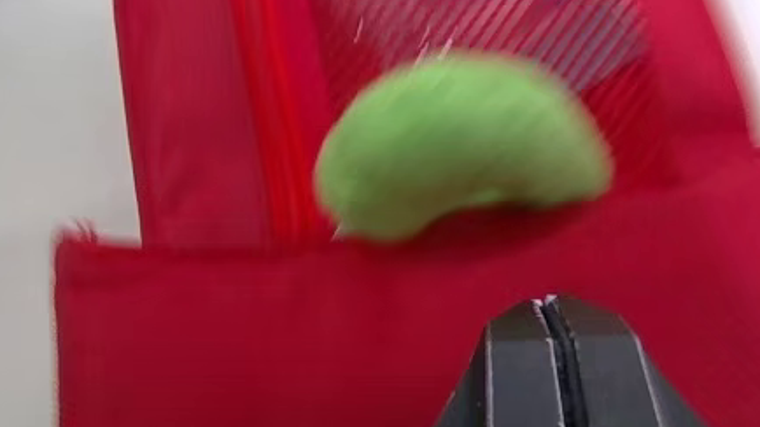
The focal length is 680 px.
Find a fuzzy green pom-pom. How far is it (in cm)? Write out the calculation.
Location: (459, 132)
Edge pixels: (439, 59), (470, 206)
Apparent span = sqrt((470 - 439)**2 + (206 - 59)**2) = 150 px
Actual span ~ 2.7 cm
Distance = focal length * actual span / apparent span = 680 * 2.7 / 150 = 12.2 cm
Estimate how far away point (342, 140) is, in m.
0.123
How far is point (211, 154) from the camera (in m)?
0.157
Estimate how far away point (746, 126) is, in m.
0.165
